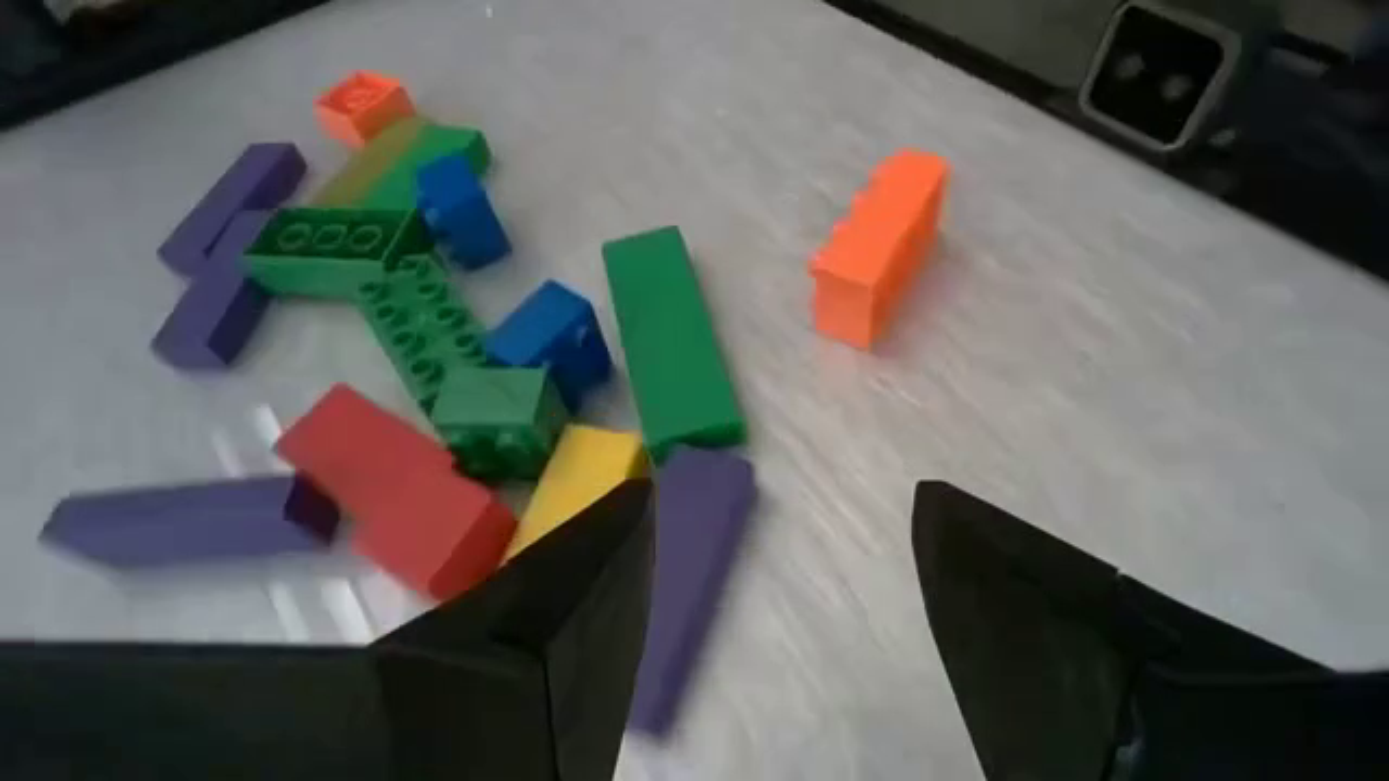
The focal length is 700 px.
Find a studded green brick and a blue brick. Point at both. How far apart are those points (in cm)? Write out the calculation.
Studded green brick: at (500, 415), depth ≈ 19.9 cm
Blue brick: at (548, 335), depth ≈ 21.6 cm
Offset across the image ≈ 2.6 cm
Depth offset = 21.6 − 19.9 = 1.7 cm
Straight-line distance = √(offset across the image² + depth offset²) = √(2.6² + 1.7²) = 3.1 cm
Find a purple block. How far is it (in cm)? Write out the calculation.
Position in the image: (706, 489)
Opposite edges: (680, 700), (709, 452)
Size in the image = √((709 − 680)² + (700 − 452)²) = 250 px
Actual size ≈ 6.7 cm
Distance from the camera = focal length × actual size / size in the image = 700 × 6.7 / 250 = 18.8 cm
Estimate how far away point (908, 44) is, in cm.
34.1
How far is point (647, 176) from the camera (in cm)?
30.6
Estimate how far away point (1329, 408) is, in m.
0.21
